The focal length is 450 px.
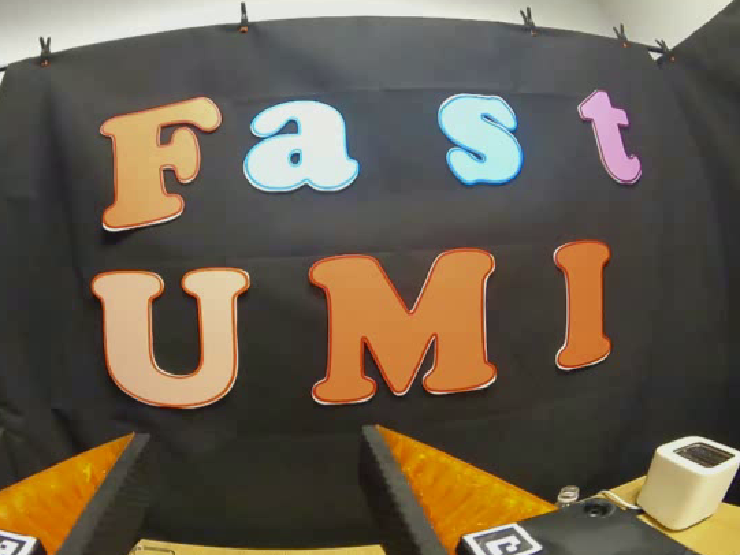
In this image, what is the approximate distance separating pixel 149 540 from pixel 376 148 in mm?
1055

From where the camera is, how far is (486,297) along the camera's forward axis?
0.850 m

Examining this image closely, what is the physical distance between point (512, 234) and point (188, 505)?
2.958 feet

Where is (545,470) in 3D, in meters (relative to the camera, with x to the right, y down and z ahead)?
(0.422, 0.484, 0.837)

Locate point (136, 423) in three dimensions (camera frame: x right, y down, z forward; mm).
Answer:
(-436, 343, 731)

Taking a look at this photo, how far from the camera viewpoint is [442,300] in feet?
2.734

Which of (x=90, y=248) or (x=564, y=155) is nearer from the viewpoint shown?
(x=90, y=248)

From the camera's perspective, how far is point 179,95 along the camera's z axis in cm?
86.1

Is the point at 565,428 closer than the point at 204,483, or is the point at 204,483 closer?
the point at 204,483

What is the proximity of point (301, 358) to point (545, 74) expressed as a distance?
3.273 feet

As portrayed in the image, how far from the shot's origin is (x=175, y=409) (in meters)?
0.747

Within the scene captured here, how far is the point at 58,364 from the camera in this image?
0.723 metres

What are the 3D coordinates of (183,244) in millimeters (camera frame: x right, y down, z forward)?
(-362, -72, 798)

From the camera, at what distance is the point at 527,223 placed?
88.9 cm

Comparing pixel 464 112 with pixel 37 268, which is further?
pixel 464 112

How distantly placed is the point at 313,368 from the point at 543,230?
1.873 ft

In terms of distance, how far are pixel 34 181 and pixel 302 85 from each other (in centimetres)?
67.6

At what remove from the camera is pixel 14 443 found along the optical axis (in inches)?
24.53

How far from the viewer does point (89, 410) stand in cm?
72.2

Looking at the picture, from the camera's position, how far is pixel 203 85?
873 millimetres

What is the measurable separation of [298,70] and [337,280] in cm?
56.9
